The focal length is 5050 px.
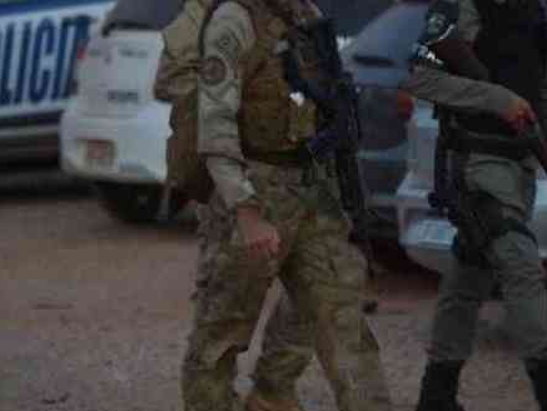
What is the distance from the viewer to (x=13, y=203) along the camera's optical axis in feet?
106

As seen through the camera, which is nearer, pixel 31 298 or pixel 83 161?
pixel 31 298

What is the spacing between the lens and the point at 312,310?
14352 mm

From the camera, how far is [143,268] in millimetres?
25829

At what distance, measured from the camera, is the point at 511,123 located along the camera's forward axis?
1589 centimetres

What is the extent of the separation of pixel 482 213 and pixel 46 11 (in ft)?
50.6

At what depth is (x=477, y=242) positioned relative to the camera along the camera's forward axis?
633 inches

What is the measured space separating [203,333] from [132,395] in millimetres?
4011

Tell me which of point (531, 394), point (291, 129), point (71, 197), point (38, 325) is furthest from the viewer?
point (71, 197)

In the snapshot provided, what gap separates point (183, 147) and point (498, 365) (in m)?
5.75

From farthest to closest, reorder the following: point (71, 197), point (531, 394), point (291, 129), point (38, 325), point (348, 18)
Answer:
point (71, 197)
point (348, 18)
point (38, 325)
point (531, 394)
point (291, 129)

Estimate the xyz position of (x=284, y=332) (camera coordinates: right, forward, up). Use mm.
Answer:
(36, 16329, -411)

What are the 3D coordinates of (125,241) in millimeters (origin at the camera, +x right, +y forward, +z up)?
(-821, 28094, -198)

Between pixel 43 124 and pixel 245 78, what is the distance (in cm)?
1753

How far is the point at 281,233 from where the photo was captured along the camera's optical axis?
14172 mm

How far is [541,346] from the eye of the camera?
52.9 feet

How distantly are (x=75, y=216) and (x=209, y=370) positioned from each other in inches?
634

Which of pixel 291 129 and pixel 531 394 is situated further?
pixel 531 394

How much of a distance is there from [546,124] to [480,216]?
2.06 ft

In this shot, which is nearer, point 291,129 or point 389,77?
point 291,129

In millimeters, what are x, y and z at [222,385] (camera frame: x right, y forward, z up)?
(-148, 14556, -518)

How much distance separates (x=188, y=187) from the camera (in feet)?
46.9

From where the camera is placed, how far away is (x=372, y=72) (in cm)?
2342
